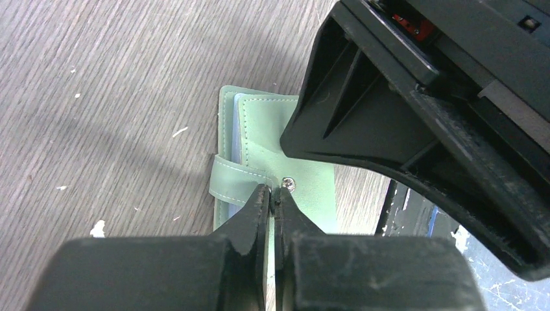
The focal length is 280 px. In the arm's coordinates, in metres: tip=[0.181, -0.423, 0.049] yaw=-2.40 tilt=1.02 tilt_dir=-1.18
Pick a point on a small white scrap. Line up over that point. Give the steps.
Small white scrap: at (98, 227)
Where the gripper would land: (270, 190)
Gap right in the picture ≈ -0.080 m
Gap up in the picture ≈ -0.018 m
Picture right, in the arm's axes = (cos(yaw), sin(yaw)) = (cos(-2.40), sin(-2.40)) = (-0.737, -0.675)
Picture up, in the arm's axes = (-sin(yaw), cos(yaw)) = (0.675, -0.737)
Move = gap right · picture right + gap up · picture up = -0.080 · (-0.737, -0.675) + (-0.018) · (0.675, -0.737) = (0.047, 0.067) m
Goal = tip + move = (0.181, -0.423) + (0.047, 0.067) = (0.228, -0.356) m
Distance to move = √(0.047² + 0.067²) = 0.082 m
Lined up before the move (within 0.02 m)? 0.082 ≥ 0.02, so no
